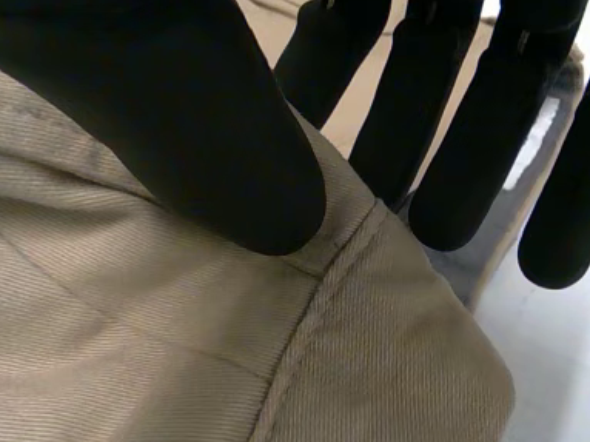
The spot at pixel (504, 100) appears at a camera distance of 0.124 m.
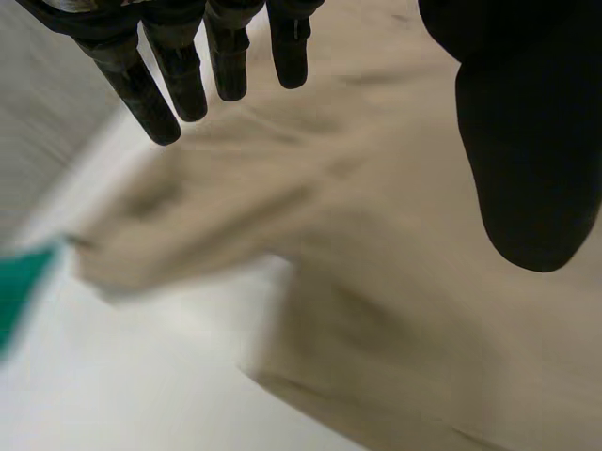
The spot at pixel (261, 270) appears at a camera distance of 0.315 m.
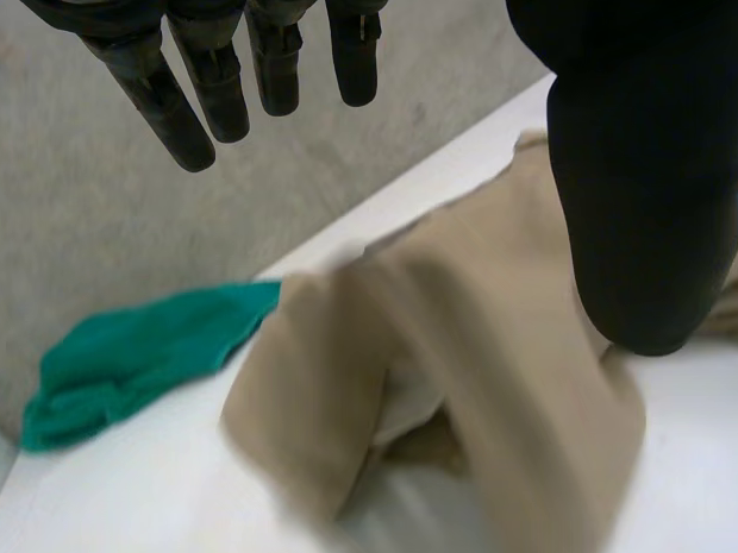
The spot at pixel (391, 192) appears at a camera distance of 0.742 m.
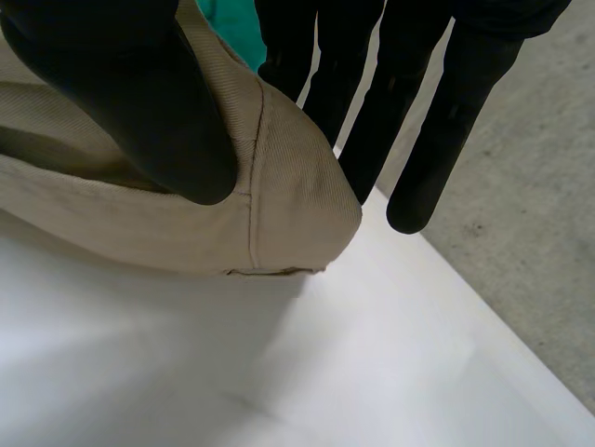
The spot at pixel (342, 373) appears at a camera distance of 0.259 m.
